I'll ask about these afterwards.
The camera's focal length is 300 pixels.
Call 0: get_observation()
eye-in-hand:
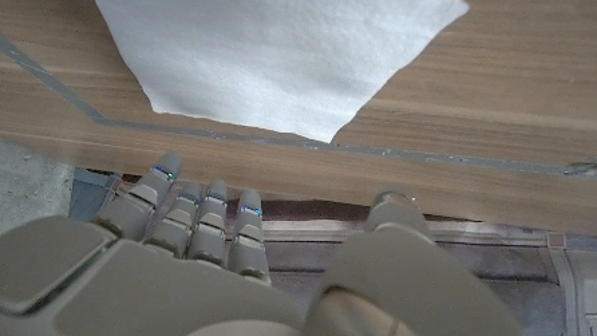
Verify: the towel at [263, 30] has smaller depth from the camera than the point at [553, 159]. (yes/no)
Yes
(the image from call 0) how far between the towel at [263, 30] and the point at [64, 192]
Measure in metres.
0.566 m
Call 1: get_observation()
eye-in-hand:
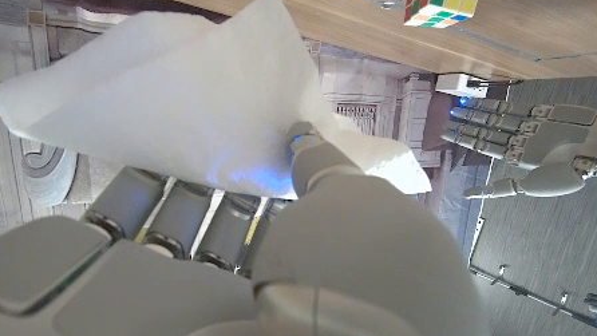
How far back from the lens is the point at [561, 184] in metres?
0.452 m
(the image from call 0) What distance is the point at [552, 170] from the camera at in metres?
0.293 m
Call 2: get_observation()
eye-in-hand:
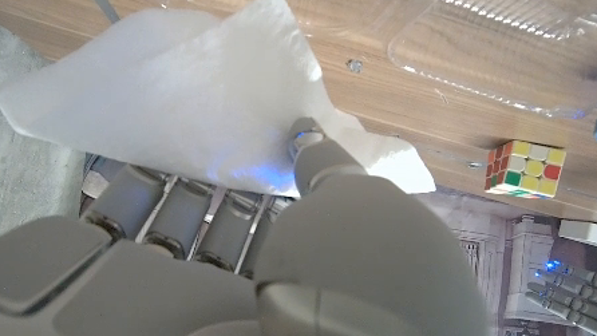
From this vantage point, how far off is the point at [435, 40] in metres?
0.276 m
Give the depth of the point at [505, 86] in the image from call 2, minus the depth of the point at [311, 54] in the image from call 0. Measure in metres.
0.165 m
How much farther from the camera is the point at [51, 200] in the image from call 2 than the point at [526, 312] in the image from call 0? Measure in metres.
0.123 m
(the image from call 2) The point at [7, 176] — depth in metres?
0.493 m
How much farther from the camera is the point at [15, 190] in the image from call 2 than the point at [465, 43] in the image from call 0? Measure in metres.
0.371 m
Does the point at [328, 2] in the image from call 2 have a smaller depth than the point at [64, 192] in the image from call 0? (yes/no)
Yes
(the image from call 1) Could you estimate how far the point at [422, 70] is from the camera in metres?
0.961 m
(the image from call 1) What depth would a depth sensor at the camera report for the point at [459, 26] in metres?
0.636 m
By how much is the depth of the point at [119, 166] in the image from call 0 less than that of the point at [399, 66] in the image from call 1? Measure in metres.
0.459 m
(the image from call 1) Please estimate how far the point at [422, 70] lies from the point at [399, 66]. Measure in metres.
0.083 m
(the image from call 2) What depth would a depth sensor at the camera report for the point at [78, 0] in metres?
0.317 m
